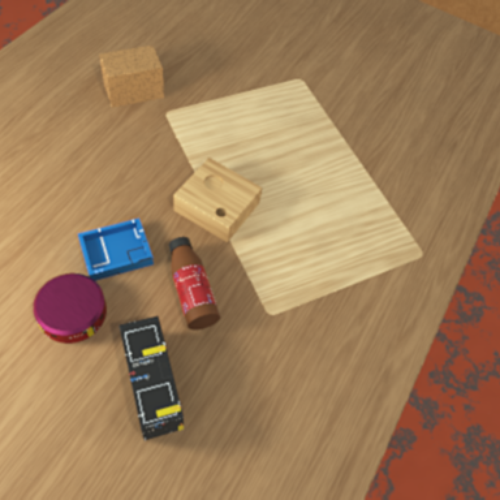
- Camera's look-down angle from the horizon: 58°
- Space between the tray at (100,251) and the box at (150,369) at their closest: 9.6 cm
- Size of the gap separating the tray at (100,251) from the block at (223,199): 5.5 cm
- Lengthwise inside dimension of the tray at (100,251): 7.5 cm
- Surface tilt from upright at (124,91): 0°
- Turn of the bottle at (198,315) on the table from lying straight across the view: 71°
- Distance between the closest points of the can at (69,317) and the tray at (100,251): 0.7 cm
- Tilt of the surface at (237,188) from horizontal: 0°
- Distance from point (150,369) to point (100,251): 20.6 cm
